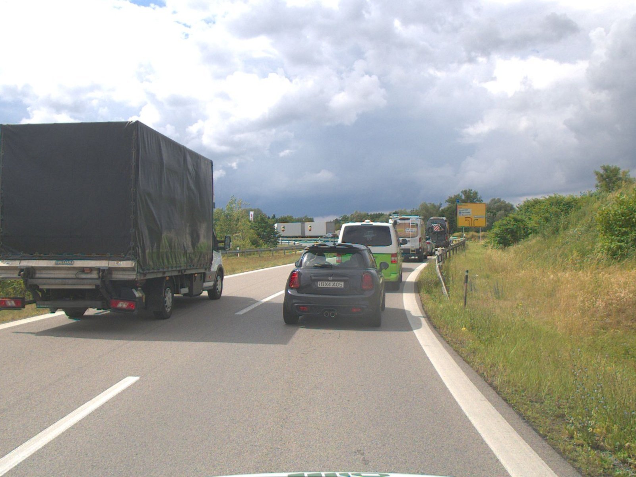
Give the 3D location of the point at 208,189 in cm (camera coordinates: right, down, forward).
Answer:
(-256, -110, 1499)

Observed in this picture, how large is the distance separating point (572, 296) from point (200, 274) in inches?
326

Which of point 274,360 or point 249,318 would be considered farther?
point 249,318

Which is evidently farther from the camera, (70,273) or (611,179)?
(611,179)

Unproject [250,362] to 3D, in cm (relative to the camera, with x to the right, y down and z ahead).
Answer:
(-84, 147, 799)

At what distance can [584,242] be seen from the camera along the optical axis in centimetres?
2632

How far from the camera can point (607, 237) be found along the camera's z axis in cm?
2317

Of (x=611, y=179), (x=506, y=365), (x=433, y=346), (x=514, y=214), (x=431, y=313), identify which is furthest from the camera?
(x=611, y=179)

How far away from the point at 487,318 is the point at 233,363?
16.8 ft

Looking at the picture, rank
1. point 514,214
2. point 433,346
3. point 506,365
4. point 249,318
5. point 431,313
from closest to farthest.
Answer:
point 506,365, point 433,346, point 249,318, point 431,313, point 514,214

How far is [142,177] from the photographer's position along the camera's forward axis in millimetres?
10366

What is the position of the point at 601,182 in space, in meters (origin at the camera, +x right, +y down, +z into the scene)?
(32.54, -6.16, 74.48)

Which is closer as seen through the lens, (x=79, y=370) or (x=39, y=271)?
(x=79, y=370)

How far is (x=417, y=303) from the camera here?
595 inches

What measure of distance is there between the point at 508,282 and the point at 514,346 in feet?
40.9

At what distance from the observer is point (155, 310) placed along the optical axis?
11.4m

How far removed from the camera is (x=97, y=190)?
9632 mm

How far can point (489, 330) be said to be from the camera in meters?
10.7

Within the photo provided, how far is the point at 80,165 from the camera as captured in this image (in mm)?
9745

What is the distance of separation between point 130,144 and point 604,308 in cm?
904

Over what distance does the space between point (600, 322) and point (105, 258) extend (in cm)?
895

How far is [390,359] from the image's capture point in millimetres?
8248

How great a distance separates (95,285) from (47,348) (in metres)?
1.22
